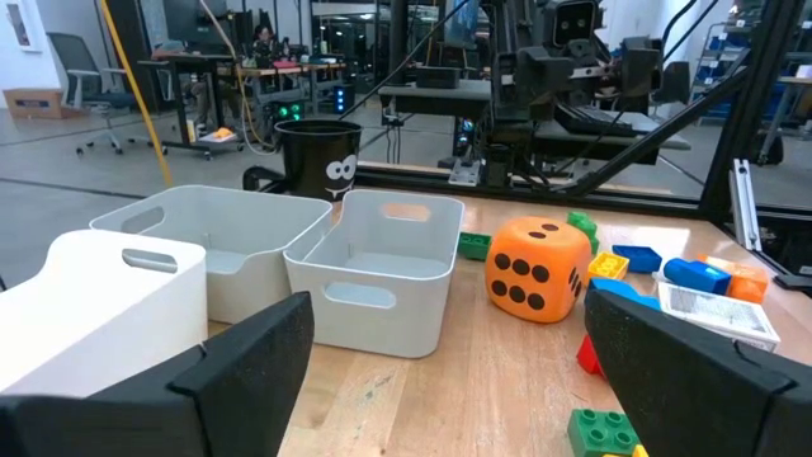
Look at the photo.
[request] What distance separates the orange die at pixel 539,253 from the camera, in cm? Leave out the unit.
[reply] 37.6
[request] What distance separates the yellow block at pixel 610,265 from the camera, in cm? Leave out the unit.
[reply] 44.5
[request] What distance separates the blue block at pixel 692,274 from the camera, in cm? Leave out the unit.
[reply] 44.4
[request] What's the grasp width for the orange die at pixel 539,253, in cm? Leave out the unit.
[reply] 9.2
